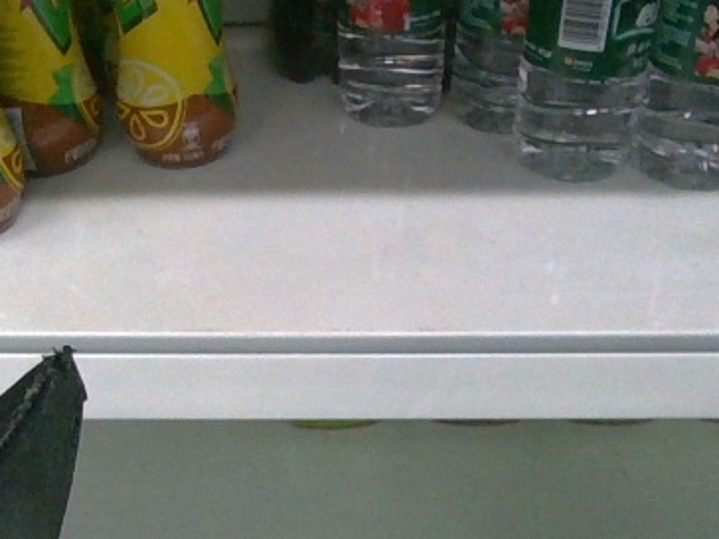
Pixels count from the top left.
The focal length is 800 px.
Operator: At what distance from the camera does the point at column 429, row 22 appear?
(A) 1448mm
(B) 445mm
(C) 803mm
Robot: (B) 445mm
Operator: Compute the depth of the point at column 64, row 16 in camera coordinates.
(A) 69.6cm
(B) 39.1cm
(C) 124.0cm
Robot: (B) 39.1cm
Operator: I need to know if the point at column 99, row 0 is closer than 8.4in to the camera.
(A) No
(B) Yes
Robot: (A) No
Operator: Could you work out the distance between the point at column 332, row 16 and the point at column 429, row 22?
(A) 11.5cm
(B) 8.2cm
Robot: (B) 8.2cm
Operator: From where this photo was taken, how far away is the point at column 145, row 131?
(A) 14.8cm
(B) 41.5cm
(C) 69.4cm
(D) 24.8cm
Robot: (B) 41.5cm
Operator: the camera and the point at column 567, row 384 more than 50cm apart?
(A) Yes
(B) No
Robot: (B) No
